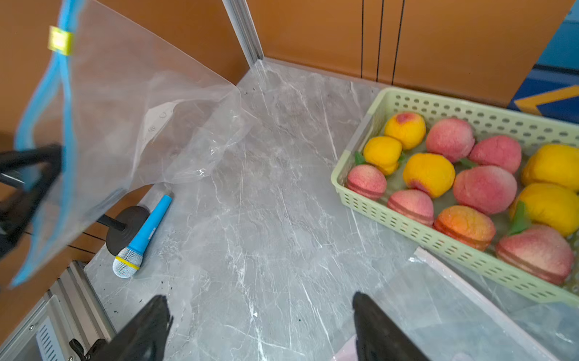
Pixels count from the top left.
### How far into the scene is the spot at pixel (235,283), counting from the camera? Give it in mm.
442 mm.

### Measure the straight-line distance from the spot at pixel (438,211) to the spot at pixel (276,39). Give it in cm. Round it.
55 cm.

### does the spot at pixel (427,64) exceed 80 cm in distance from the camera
Nope.

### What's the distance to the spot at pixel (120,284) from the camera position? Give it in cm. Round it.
49 cm.

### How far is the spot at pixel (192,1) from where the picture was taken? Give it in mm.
542 mm.

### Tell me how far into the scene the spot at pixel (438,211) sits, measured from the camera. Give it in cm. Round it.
42 cm.

